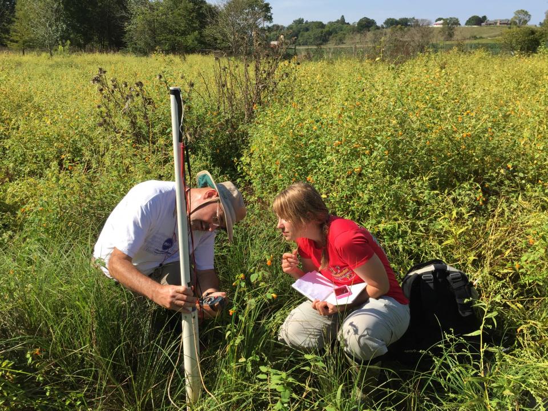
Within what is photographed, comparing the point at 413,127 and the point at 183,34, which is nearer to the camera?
the point at 413,127

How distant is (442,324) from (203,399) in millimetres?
1346

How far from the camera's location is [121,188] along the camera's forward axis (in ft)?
12.6

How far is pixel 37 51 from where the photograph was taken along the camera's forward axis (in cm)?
2605

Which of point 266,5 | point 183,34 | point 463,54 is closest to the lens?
point 463,54

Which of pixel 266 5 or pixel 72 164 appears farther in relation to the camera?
pixel 266 5

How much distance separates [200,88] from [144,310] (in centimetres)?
619

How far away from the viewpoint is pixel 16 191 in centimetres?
424

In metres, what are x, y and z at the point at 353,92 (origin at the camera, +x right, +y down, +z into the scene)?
(0.85, -1.20, 4.77)

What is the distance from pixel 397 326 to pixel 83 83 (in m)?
9.14

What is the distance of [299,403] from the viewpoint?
2264 millimetres

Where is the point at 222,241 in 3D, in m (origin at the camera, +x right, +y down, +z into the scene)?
(-0.39, 0.28, 3.44)

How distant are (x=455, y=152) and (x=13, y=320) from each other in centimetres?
349

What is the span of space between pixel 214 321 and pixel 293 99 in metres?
3.93

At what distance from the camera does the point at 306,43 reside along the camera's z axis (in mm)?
28922

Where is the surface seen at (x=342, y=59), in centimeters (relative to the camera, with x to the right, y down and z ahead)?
(164, -350, 1077)

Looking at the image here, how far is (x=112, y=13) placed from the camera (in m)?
36.0

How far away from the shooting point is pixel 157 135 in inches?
212

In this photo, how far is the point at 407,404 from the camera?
2.22 meters

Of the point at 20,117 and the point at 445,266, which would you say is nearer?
the point at 445,266

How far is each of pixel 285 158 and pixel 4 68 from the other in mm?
11800

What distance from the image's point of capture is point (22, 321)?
2281 mm

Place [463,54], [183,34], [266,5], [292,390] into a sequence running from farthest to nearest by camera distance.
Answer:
1. [183,34]
2. [266,5]
3. [463,54]
4. [292,390]
